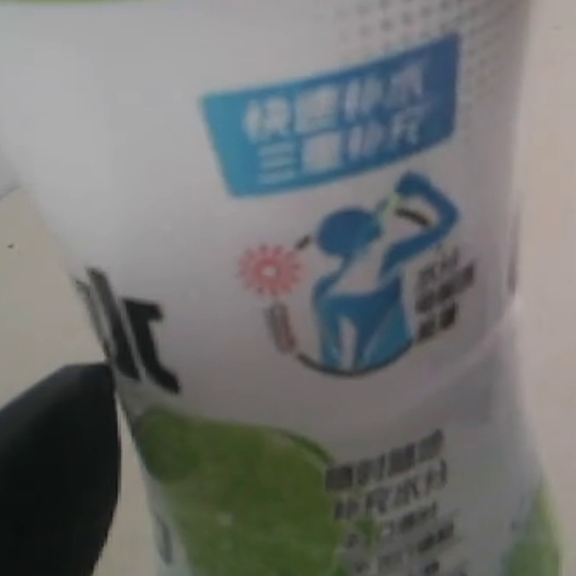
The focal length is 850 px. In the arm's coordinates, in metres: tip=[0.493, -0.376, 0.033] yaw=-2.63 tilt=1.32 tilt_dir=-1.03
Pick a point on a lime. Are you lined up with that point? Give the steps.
Lime: at (253, 516)
Where the gripper would land, going straight down: below the image
Gap right in the image ≈ -0.019 m
Gap up in the image ≈ -0.014 m, after correcting for the viewing angle (in raw pixels, the point is above the landing spot)
Image right, in the arm's axes = (cos(yaw), sin(yaw)) = (cos(-2.63), sin(-2.63)) = (-0.872, -0.490)
Image up, in the arm's axes = (-sin(yaw), cos(yaw)) = (0.490, -0.872)
Move = gap right × image right + gap up × image up = -0.019 × (-0.872, -0.490) + (-0.014) × (0.490, -0.872) = (0.010, 0.022) m
New position = tip + move = (0.493, -0.376) + (0.010, 0.022) = (0.503, -0.354) m
Length of the move = √(0.010² + 0.022²) = 0.024 m
Lined up (within 0.02 m)? 0.024 ≥ 0.02, so no
